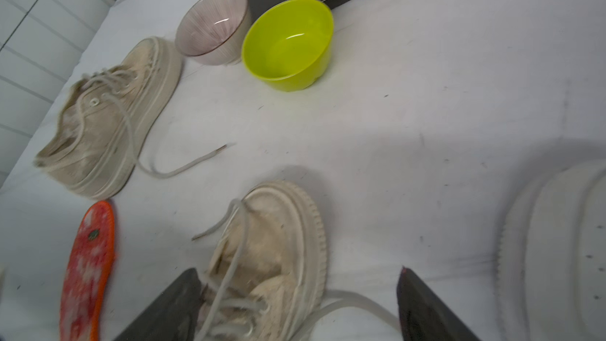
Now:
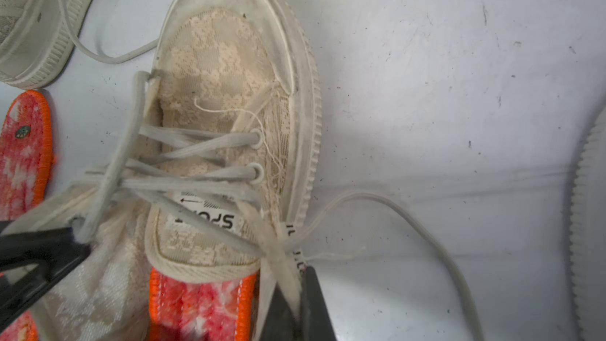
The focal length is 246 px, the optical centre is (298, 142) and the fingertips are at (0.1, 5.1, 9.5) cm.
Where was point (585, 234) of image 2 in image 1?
[506, 313]
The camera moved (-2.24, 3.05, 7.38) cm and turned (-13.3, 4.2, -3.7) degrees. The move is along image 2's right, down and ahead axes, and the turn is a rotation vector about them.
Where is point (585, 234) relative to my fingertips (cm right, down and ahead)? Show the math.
Same point in image 1: (506, 313)
Lens distortion: small
With the camera's turn undone = (506, 313) rotated by (13.3, -4.2, 3.7) degrees = (447, 243)
Disparity in x = 447 - 585 = -138 px
Pixels from centre = 447 - 298 = 149 px
Depth = (focal length * move right - pixels from centre * move ahead) / disparity = (246 * (-2.24) - 149 * 7.38) / (-138) = (-551.04 - 1099.62) / (-138) = -1650.66 / (-138) = 12.0 cm
Right of the camera ≈ 14.1 cm
Down from the camera ≈ 4.2 cm
Offset = (right, down, depth) - fingertips = (14.1, 4.2, 12.0) - (0.1, 5.1, 9.5) = (14.0, -0.9, 2.5) cm
Between the fingers? no
